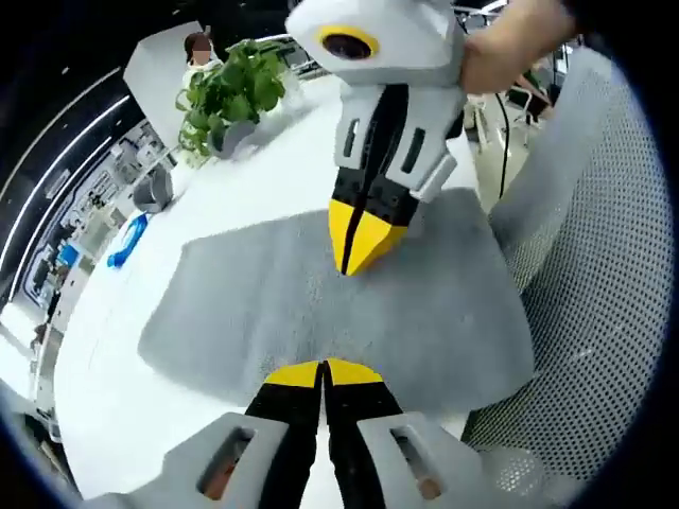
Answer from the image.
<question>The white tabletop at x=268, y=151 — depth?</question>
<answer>Approx. 0.470 m</answer>
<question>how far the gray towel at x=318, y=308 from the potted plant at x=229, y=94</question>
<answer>Approx. 0.565 m</answer>
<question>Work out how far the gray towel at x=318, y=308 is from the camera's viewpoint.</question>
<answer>Approx. 0.179 m</answer>
